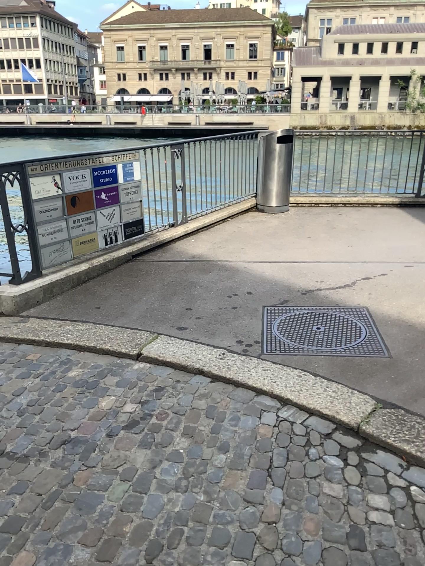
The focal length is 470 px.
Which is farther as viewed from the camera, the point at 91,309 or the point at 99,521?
the point at 91,309

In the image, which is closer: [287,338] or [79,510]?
[79,510]

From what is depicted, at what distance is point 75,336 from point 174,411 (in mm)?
1249

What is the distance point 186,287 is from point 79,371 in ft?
4.69

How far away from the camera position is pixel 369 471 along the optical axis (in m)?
2.14

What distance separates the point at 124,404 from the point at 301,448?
1.03m

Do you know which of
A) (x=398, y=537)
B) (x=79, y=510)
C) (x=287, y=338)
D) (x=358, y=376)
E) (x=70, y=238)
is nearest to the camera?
(x=398, y=537)

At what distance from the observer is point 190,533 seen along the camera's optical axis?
1.81 meters

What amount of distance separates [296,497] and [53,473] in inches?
43.3

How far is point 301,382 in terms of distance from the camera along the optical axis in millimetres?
2797

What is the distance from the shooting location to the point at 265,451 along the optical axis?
227 cm

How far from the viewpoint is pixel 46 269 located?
427 centimetres

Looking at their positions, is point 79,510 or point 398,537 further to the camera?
point 79,510

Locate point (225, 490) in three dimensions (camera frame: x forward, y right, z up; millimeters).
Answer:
(2025, 61, -924)

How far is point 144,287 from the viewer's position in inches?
169

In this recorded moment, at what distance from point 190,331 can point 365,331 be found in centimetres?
126

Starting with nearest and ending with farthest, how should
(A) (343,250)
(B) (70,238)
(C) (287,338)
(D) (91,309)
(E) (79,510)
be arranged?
(E) (79,510) < (C) (287,338) < (D) (91,309) < (B) (70,238) < (A) (343,250)

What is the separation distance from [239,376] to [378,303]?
151 cm

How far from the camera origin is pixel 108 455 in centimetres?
226

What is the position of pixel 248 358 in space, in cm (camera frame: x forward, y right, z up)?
(310, 24, -54)

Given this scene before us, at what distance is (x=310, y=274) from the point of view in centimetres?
441

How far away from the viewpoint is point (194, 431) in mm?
2436

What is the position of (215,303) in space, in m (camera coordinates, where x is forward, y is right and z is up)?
(3.94, 0.03, -0.22)
